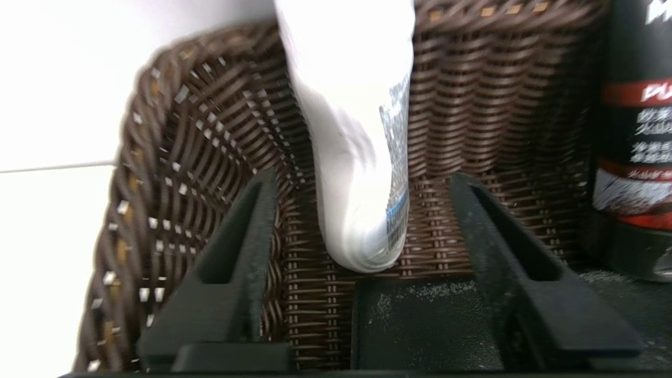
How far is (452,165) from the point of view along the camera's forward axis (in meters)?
0.201

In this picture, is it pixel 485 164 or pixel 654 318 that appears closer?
pixel 654 318

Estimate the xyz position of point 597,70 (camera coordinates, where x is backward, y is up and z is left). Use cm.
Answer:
(-14.4, 5.2, -11.3)

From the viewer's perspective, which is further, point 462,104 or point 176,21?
point 462,104

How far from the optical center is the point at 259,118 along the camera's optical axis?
6.42 inches

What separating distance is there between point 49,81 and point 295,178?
136 millimetres

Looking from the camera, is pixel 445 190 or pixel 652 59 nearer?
pixel 652 59

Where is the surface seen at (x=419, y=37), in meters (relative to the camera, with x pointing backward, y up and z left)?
(-0.129, 0.059, -0.032)

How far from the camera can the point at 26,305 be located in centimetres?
21.2

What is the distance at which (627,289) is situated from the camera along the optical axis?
0.143m

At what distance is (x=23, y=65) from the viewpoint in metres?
0.162

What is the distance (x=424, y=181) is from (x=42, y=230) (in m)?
0.262

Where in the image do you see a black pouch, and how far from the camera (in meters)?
(425,326), 0.131 meters

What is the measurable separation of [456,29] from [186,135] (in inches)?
4.44

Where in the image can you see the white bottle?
[357,131]

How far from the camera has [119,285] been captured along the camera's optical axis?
100mm

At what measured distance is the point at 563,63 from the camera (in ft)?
0.469

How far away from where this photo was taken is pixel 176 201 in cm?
12.8

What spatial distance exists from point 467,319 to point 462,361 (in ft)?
0.052
